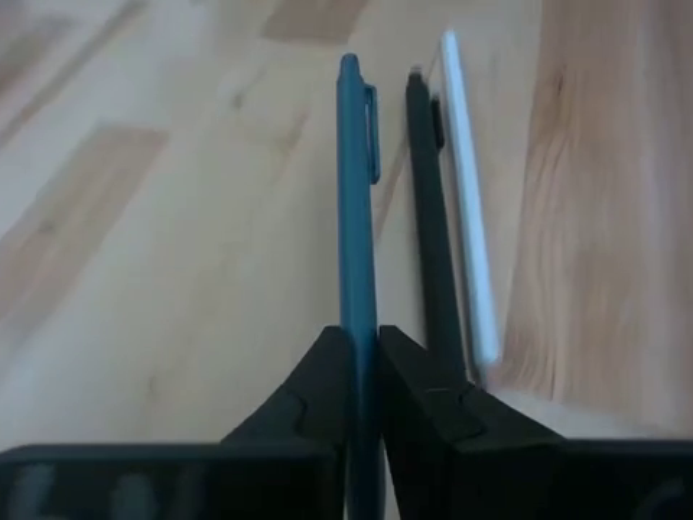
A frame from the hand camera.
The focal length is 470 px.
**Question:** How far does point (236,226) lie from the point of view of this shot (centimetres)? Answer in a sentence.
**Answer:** The distance from the camera to point (236,226) is 16.5 centimetres.

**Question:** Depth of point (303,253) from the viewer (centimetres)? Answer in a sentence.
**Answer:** From the lens, point (303,253) is about 15.8 centimetres away.

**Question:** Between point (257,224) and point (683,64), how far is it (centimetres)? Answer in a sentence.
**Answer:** distance from point (683,64) to point (257,224) is roughly 19.6 centimetres

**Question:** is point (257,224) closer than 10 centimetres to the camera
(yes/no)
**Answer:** no

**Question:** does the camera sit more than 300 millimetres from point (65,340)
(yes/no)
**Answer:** no

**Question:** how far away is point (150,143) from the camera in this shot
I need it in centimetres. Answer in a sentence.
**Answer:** The range from the camera to point (150,143) is 19.1 centimetres.

